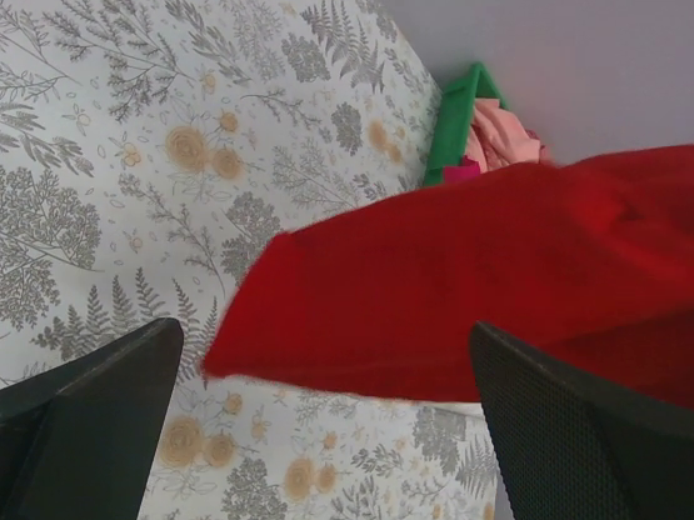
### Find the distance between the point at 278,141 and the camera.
roughly 49 centimeters

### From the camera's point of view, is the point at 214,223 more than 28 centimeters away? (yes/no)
yes

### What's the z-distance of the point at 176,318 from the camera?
roughly 38 centimeters

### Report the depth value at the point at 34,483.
roughly 7 centimeters

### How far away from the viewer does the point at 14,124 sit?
roughly 30 centimeters

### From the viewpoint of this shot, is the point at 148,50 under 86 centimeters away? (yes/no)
yes

